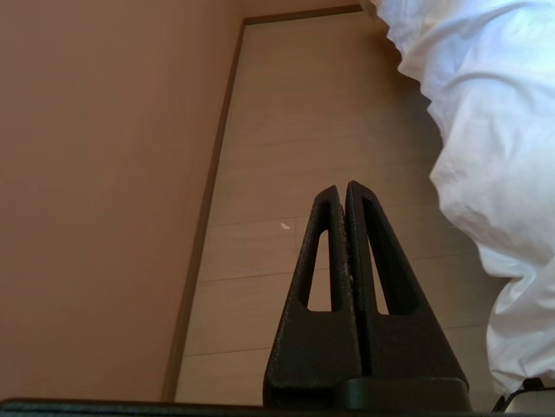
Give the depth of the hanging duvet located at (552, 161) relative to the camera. approx. 42.3 centimeters
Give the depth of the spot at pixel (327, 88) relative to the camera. approx. 161.8 centimeters
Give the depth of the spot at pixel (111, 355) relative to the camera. approx. 61.9 centimeters
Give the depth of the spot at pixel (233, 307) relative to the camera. approx. 92.5 centimeters
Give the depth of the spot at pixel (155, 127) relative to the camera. approx. 87.8 centimeters
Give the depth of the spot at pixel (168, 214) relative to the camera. approx. 89.8 centimeters
